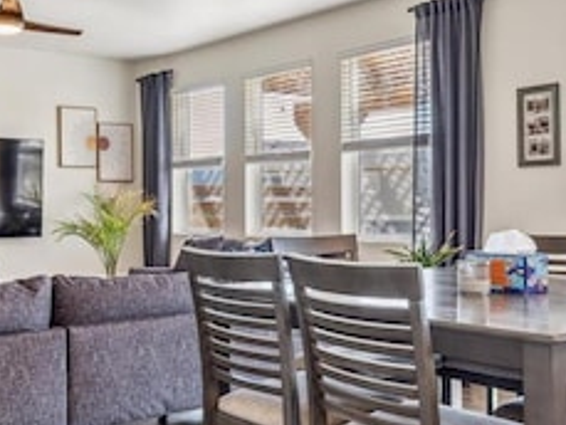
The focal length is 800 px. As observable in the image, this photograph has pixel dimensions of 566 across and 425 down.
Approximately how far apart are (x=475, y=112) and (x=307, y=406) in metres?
3.33

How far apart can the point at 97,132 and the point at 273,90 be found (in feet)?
7.09

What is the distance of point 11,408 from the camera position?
3113 mm

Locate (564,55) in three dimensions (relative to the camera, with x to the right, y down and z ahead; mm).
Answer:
(1589, -889, 4607)

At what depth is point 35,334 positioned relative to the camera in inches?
126

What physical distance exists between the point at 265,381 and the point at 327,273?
53 centimetres

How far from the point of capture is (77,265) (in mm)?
7777

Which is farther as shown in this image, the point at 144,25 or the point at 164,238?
the point at 164,238

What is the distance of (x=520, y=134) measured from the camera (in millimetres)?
4823

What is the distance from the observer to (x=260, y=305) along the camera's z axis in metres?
2.06

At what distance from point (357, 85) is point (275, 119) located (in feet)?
3.13

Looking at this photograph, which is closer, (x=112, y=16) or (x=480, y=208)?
(x=480, y=208)

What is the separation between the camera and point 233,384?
7.38ft

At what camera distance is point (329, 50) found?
609 cm

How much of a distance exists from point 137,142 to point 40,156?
3.44 feet

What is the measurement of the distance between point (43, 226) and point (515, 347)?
6.41 meters

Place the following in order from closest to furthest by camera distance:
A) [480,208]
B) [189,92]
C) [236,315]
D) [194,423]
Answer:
[236,315] < [194,423] < [480,208] < [189,92]

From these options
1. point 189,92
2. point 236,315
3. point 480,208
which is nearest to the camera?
point 236,315

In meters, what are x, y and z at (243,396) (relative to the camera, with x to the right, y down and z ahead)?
(-0.12, 0.55, 2.38)

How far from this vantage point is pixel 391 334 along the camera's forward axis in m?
1.69

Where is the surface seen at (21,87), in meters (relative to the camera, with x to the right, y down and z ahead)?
(-2.45, -1.16, 7.39)

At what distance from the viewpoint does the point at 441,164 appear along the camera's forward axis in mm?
5146

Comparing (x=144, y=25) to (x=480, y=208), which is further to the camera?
(x=144, y=25)
